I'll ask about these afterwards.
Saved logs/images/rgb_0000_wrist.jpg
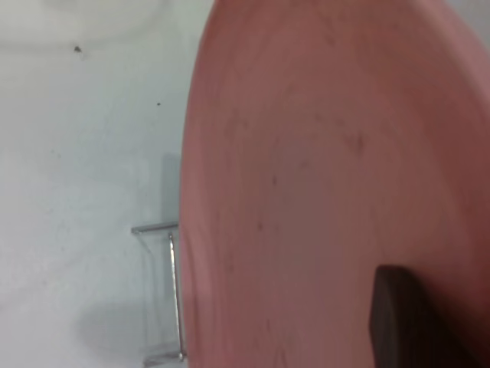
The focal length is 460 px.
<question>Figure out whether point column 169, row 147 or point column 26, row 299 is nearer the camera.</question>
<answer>Point column 26, row 299</answer>
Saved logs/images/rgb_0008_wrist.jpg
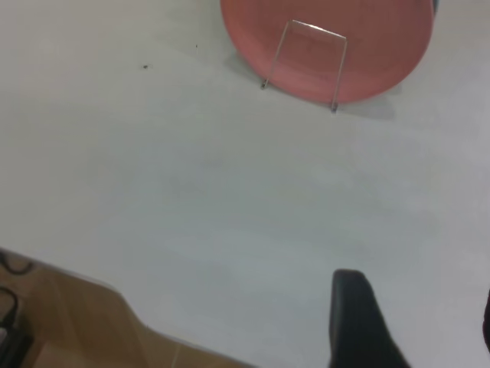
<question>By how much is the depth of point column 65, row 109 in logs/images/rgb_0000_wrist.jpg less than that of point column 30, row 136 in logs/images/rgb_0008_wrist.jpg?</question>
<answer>15.0 centimetres</answer>
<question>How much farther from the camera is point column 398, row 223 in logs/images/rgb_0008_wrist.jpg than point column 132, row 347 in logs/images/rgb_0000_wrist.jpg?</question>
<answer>15.4 centimetres</answer>
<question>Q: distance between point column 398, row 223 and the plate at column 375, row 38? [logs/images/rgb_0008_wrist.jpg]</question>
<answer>19.2 centimetres</answer>
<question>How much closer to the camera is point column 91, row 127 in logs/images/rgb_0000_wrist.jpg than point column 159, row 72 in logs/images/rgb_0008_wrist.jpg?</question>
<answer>19.6 centimetres</answer>
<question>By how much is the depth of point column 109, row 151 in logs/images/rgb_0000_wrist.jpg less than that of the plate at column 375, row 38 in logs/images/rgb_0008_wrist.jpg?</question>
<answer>14.8 centimetres</answer>
